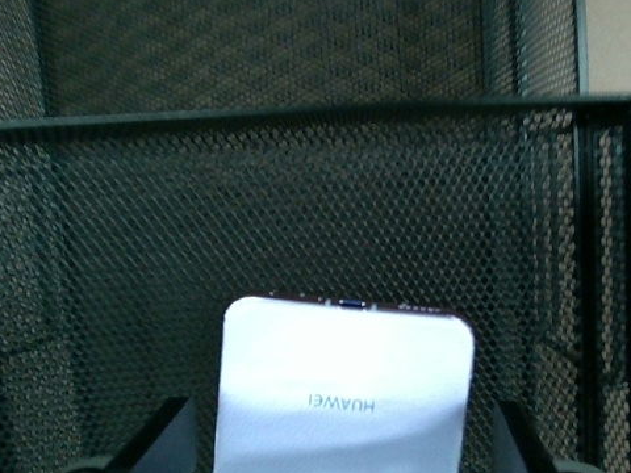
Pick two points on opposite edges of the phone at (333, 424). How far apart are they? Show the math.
True span: about 7.2 cm
Endpoints: (217, 417), (462, 433)
Span in the image = sqrt((462 - 217)^2 + (433 - 417)^2) = 246 px
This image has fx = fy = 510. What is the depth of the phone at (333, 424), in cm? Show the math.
Depth = focal length * true span / span in the image = 510 * 7.2 / 246 = 14.9 cm
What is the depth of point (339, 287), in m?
0.283
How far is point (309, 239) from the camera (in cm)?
28.0
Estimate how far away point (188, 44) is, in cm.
27.0
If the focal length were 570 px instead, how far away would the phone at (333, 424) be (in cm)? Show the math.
Depth = focal length * true span / span in the image = 570 * 7.2 / 246 = 16.7 cm
